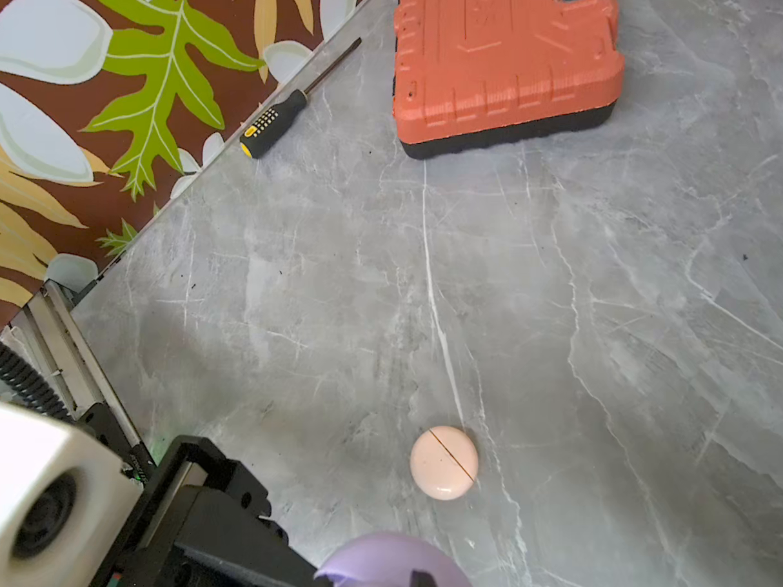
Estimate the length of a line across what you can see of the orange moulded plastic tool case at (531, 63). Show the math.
Actual span ≈ 19.2 cm
Edge pixels: (395, 63), (623, 63)
Apparent span = 623 - 395 = 228 px
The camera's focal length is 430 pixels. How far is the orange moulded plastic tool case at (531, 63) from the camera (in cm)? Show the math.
Distance = focal length · actual span / apparent span = 430 · 19.2 / 228 = 36.2 cm
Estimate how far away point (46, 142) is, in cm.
46.5
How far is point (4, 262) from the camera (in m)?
0.505
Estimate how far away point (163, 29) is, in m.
0.477
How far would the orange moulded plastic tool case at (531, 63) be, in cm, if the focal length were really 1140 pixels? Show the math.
Distance = focal length · actual span / apparent span = 1140 · 19.2 / 228 = 96.0 cm
